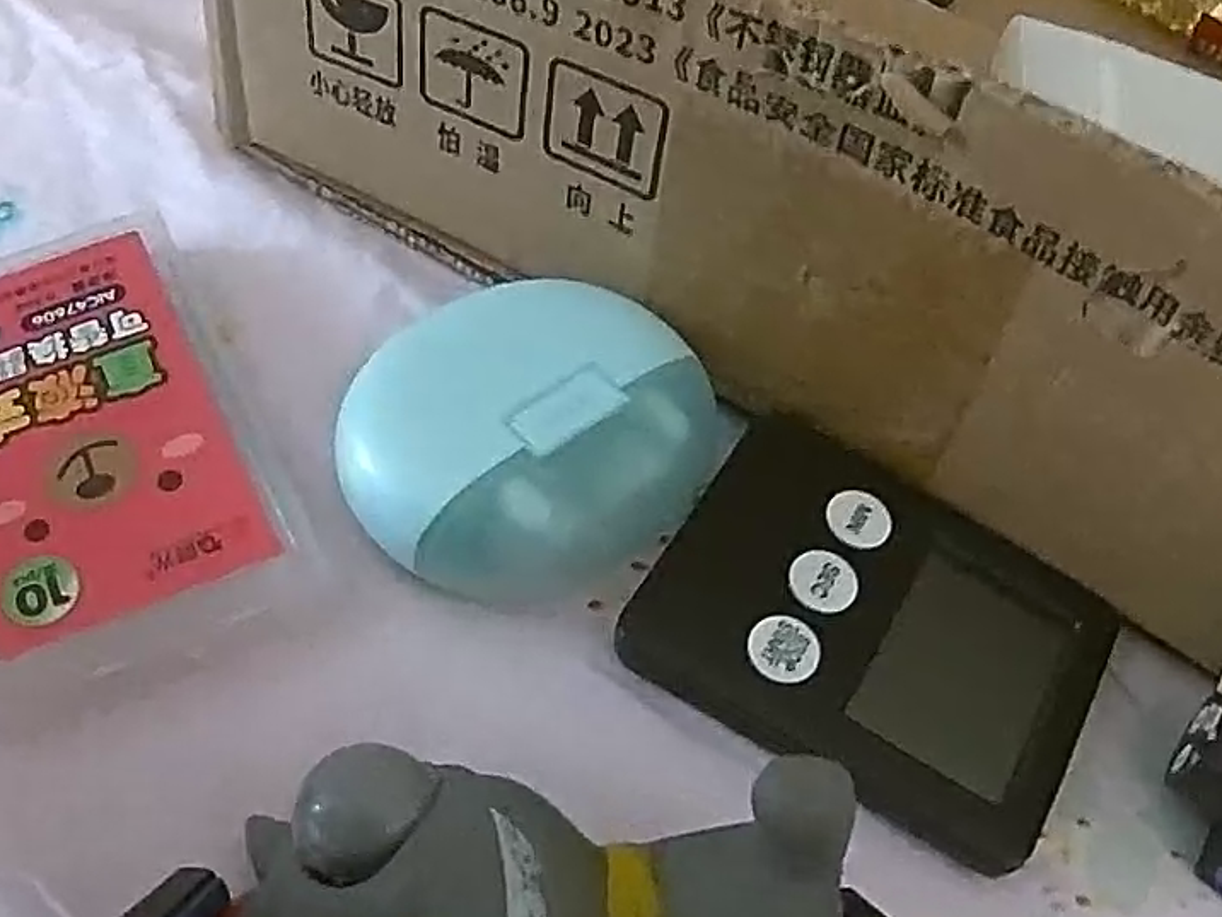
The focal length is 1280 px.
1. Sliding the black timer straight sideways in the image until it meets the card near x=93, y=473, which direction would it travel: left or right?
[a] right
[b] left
b
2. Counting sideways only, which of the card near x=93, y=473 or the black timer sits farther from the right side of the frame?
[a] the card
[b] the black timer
a
